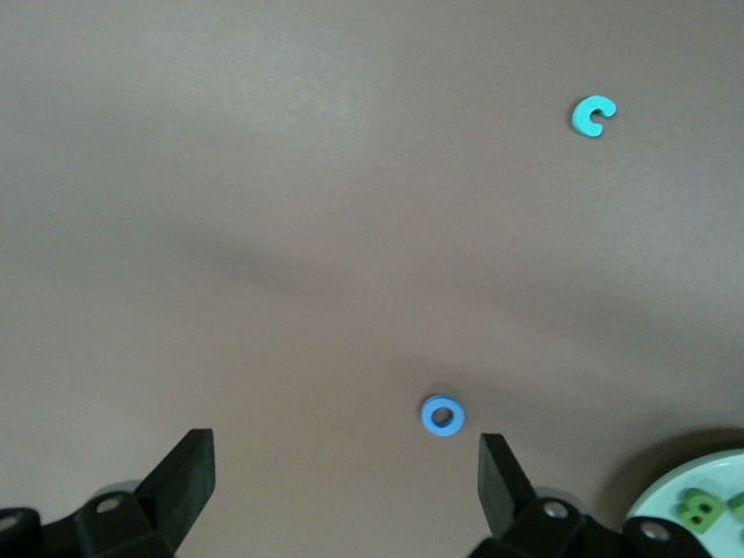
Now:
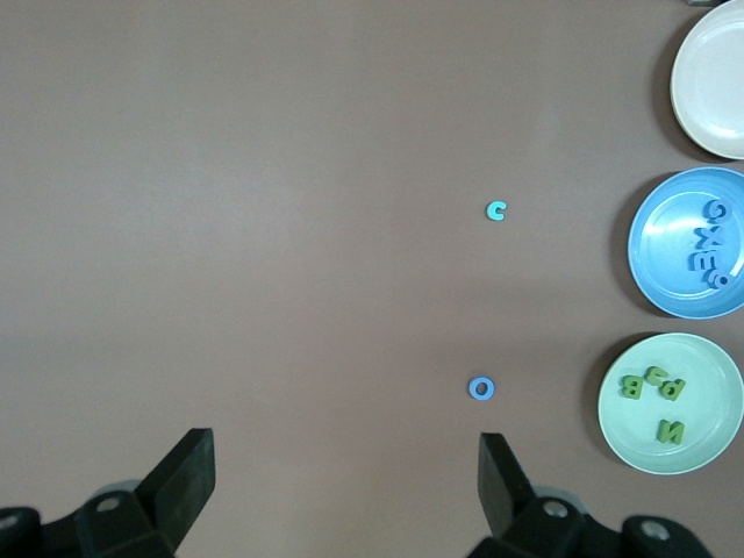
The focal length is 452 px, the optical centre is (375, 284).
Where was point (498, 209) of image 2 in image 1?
[596, 114]
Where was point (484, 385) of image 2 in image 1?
[447, 412]
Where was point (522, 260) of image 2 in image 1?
[600, 229]
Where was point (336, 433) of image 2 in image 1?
[194, 396]
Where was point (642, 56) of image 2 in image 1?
out of view
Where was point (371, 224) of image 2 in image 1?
[349, 66]
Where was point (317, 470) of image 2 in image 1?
[153, 437]
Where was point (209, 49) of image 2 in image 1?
out of view
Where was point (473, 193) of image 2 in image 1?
[561, 67]
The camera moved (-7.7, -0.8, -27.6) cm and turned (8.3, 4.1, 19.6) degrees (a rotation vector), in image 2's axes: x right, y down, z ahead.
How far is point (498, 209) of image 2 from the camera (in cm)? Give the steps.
Match in image 1: (596, 114)
Lens distortion: small
With the camera's turn undone = (596, 114) rotated by (-8.3, -4.1, -19.6) degrees = (495, 135)
Shift in y = 135 - 209 = -74 px
Pixels from centre = 135 - 284 = -149 px
Depth = (focal length * move down - pixels from centre * move ahead) / shift = (452 * (-0.8) - (-149) * (-27.6)) / (-74) = (-361.6 - 4112.4) / (-74) = -4474 / (-74) = 60.5 cm
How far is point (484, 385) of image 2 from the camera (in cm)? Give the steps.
Match in image 1: (447, 412)
Lens distortion: small
With the camera's turn undone = (447, 412) rotated by (-8.3, -4.1, -19.6) degrees = (469, 455)
Shift in y = 455 - 385 = 70 px
Pixels from centre = 455 - 284 = 171 px
Depth = (focal length * move down - pixels from centre * move ahead) / shift = (452 * (-0.8) - 171 * (-27.6)) / 70 = (-361.6 - (-4719.6)) / 70 = 4358 / 70 = 62.3 cm
